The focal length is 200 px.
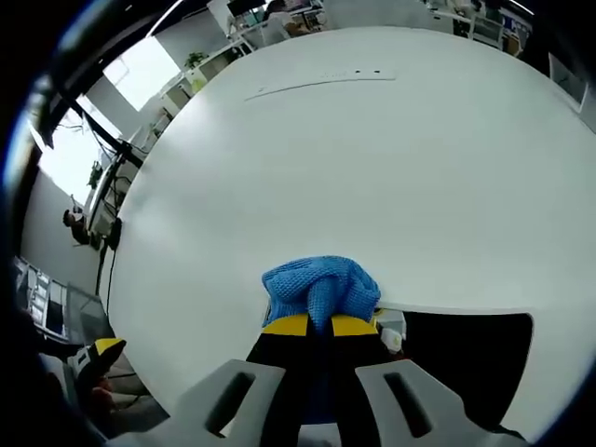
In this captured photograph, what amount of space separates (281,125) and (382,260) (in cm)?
22.0

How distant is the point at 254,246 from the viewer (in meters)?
0.18

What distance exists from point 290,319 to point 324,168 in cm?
14.8

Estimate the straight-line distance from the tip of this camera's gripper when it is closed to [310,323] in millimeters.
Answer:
34

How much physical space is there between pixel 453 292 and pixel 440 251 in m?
0.03

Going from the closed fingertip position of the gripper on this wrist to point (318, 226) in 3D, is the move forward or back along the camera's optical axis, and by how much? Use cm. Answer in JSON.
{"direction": "forward", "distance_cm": 4.1}

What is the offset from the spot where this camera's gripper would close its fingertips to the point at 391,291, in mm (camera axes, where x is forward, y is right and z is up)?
(0, 49, 8)

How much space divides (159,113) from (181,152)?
4571 mm

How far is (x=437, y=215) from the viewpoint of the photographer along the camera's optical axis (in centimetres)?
13.8

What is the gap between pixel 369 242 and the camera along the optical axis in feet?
0.49

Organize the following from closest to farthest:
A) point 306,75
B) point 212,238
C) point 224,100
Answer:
1. point 212,238
2. point 306,75
3. point 224,100

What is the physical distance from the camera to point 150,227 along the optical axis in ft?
0.89

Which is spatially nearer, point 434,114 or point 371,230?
point 371,230

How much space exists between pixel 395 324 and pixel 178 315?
0.23 meters

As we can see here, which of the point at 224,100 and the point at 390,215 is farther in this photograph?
the point at 224,100

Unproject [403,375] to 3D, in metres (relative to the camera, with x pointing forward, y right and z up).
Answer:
(0.048, 0.034, -0.053)

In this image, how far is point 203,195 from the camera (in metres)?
0.24

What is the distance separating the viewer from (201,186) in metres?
0.25

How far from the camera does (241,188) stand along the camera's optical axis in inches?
8.60

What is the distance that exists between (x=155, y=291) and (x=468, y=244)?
1.209ft

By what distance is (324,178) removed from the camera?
18.7 cm

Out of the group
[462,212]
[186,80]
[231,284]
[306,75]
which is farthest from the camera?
[186,80]

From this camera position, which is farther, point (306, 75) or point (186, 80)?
point (186, 80)

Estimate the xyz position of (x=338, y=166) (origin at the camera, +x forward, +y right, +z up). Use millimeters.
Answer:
(188, 30, 60)

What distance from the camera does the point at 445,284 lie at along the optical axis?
116mm

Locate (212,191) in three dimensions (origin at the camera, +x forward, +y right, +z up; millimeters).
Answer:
(236, -127, 47)

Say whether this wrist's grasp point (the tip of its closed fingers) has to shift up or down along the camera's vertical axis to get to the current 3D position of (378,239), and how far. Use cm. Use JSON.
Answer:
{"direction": "up", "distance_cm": 4.5}
